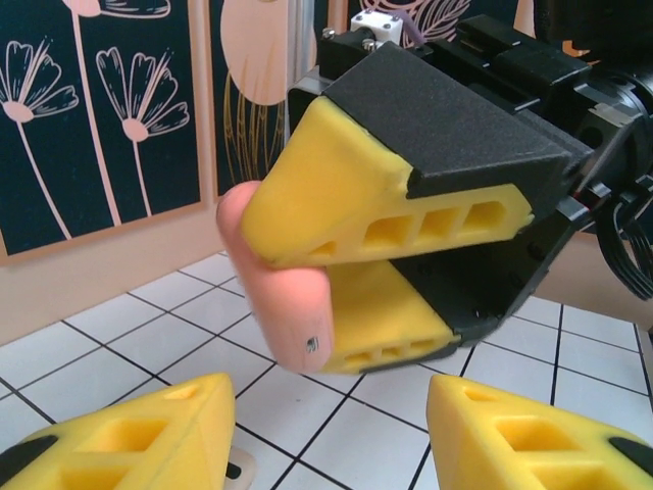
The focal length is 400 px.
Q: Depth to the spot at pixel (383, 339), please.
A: 13.7 centimetres.
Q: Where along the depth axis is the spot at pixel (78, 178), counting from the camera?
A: 53.4 centimetres.
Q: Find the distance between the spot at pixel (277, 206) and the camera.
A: 9.5 centimetres.
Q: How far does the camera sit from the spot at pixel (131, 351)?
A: 50.4 centimetres.
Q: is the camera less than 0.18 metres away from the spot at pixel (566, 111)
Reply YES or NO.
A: YES.
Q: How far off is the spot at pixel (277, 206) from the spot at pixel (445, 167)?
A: 3.9 centimetres.
